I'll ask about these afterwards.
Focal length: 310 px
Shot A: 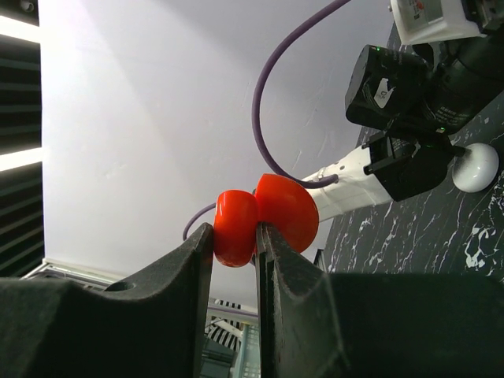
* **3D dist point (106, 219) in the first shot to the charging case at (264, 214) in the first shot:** 101.2 centimetres
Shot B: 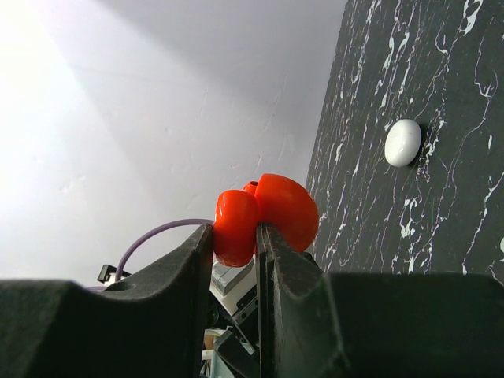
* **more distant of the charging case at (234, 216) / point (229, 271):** point (229, 271)
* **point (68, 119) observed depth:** 88.6 centimetres
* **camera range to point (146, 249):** 98.4 centimetres
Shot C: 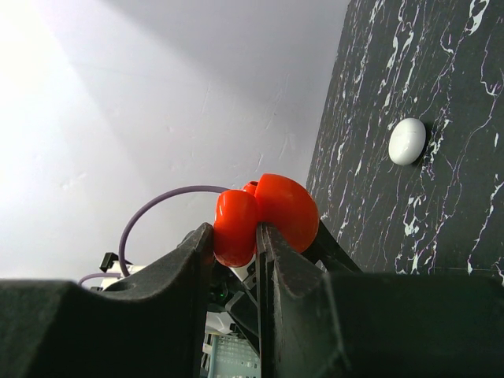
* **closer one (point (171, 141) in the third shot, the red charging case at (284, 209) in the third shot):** the red charging case at (284, 209) in the third shot
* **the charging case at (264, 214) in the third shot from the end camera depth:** 14.5 centimetres
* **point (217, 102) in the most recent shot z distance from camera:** 86.4 centimetres
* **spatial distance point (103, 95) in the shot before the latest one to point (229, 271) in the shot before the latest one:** 77.0 centimetres
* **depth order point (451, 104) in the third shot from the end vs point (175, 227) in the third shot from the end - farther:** point (175, 227) in the third shot from the end
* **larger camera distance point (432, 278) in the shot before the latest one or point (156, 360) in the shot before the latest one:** point (156, 360) in the shot before the latest one
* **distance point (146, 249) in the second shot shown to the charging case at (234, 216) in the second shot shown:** 92.9 centimetres
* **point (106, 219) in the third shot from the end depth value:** 102.6 centimetres
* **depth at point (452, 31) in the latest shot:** 30.0 centimetres
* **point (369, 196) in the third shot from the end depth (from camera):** 35.7 centimetres
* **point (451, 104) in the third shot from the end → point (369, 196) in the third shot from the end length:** 12.5 centimetres
